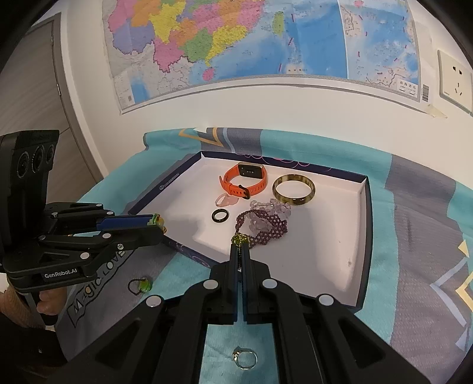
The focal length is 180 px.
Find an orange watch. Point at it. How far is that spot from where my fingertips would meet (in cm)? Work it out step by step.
Where the fingertips would meet: pixel (239, 254), depth ~ 12.9 cm
Orange watch: pixel (255, 171), depth ~ 28.0 cm
Forward = object depth - fingertip depth = 28.0 - 12.9 = 15.1 cm
Right of the fingertips ~ 2.7 cm
Down from the fingertips ~ -8.8 cm
Straight-line distance = sqrt(forward**2 + right**2 + down**2) = sqrt(15.1**2 + 2.7**2 + (-8.8)**2) = 17.7 cm
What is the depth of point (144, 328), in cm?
4.9
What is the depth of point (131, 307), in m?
0.15
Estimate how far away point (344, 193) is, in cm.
22.9
